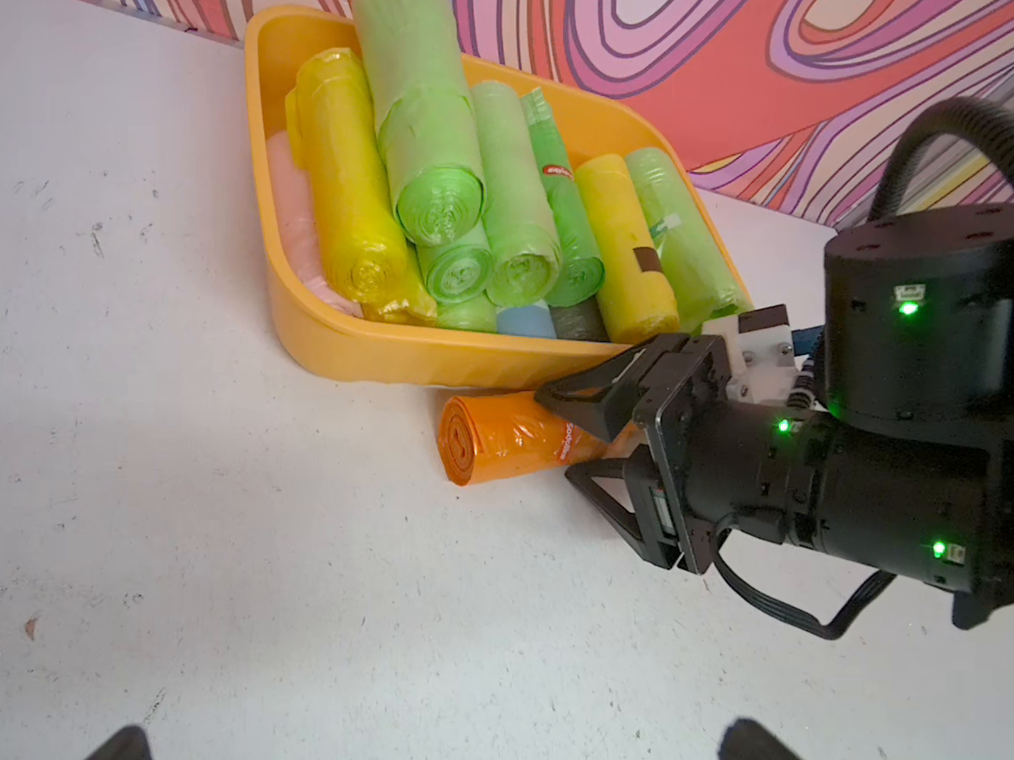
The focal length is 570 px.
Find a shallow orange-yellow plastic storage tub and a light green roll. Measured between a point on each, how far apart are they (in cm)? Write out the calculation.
Shallow orange-yellow plastic storage tub: pixel (345, 346), depth ≈ 28.4 cm
Light green roll: pixel (521, 229), depth ≈ 32.0 cm
Difference across the image ≈ 11.5 cm
Depth difference = 32.0 - 28.4 = 3.6 cm
Straight-line distance = √(difference across the image² + depth difference²) = √(11.5² + 3.6²) = 12.1 cm
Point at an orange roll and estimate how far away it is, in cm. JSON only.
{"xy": [504, 438], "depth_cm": 31.2}
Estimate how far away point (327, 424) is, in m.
0.326
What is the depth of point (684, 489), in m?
0.271
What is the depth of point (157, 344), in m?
0.309
